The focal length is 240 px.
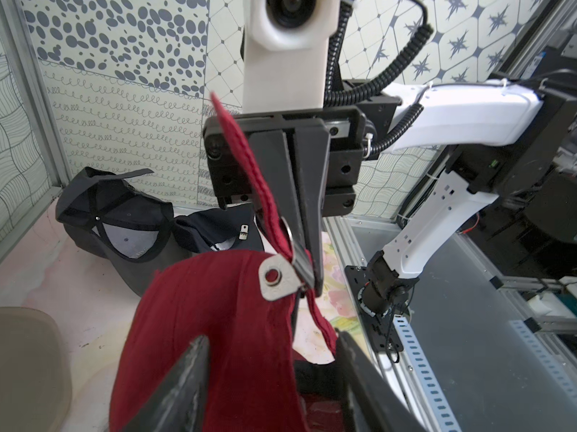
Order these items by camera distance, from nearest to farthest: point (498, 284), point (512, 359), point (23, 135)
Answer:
point (23, 135)
point (512, 359)
point (498, 284)

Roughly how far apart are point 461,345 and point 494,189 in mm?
423

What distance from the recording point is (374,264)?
0.526 m

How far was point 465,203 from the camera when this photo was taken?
1.245 feet

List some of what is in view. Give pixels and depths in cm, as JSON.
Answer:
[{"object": "silver buckle", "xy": [278, 278], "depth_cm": 9.5}]

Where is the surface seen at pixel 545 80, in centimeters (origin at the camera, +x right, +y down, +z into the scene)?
(29.2, -14.5, 29.4)

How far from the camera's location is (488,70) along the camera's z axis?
602 millimetres

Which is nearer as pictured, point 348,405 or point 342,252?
point 348,405

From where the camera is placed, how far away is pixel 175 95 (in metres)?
0.521

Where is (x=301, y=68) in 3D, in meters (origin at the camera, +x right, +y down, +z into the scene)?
(0.007, -0.074, 0.128)

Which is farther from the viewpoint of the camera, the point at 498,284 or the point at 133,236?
the point at 498,284

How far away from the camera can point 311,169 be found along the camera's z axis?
12.7 cm

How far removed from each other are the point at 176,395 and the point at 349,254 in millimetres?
671

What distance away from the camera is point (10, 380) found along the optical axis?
28.7 centimetres

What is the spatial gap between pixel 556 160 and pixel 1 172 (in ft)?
2.948

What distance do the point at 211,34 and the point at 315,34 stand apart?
18.77 inches

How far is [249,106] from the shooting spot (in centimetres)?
14.5

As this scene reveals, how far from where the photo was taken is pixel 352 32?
49.6cm
